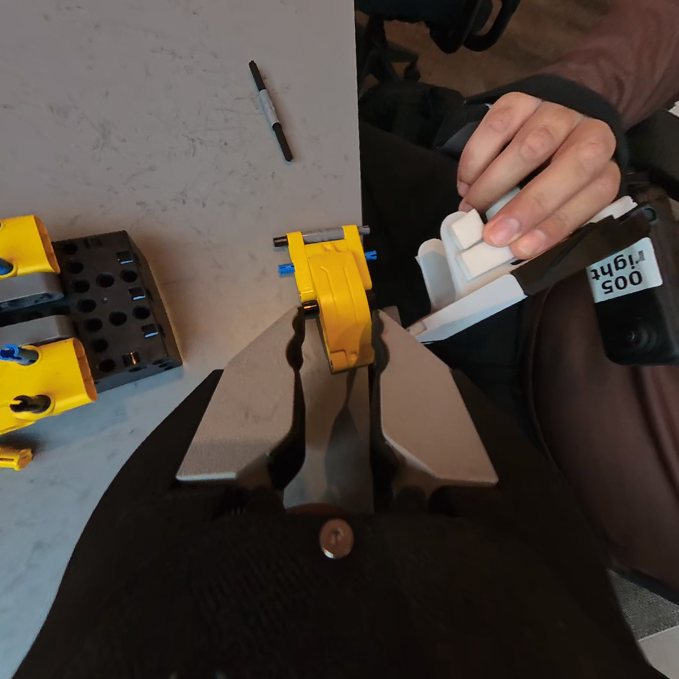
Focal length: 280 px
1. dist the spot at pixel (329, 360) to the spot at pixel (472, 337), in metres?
0.207 metres
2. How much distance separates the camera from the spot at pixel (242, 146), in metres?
0.168 metres
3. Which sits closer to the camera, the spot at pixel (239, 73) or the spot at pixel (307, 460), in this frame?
The spot at pixel (307, 460)
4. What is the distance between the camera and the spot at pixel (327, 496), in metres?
0.138 metres
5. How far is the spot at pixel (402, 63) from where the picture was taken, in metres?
1.207 metres
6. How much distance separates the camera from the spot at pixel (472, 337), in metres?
0.303 metres
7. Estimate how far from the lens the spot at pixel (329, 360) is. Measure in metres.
0.158 metres
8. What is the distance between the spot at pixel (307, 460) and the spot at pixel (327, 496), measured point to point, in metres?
0.019 metres
